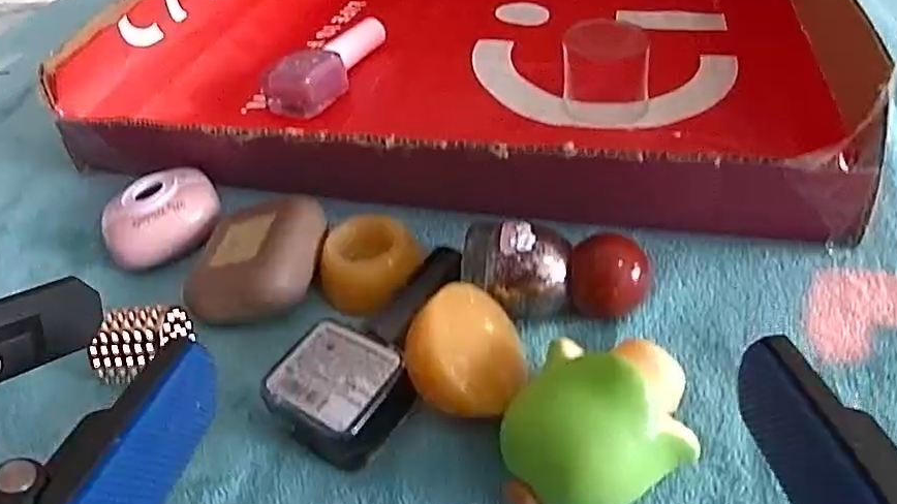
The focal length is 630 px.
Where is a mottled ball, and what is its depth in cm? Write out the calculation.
Position in the image: (518, 264)
Edges: (460, 268), (566, 272)
Apparent size = sqrt((566 - 460)**2 + (272 - 268)**2) = 106 px
Real size ~ 3.2 cm
Distance = focal length * real size / apparent size = 630 * 3.2 / 106 = 19.0 cm
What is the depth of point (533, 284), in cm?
18.3
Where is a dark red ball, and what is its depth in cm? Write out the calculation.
Position in the image: (607, 274)
Edges: (610, 233), (610, 320)
Apparent size = 320 - 233 = 87 px
Real size ~ 2.6 cm
Distance = focal length * real size / apparent size = 630 * 2.6 / 87 = 18.8 cm
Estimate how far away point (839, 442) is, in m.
0.07
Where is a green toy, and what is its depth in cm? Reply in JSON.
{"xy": [598, 436], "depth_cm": 12.9}
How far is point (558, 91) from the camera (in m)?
0.30
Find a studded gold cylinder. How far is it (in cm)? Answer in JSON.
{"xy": [137, 341], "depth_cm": 17.4}
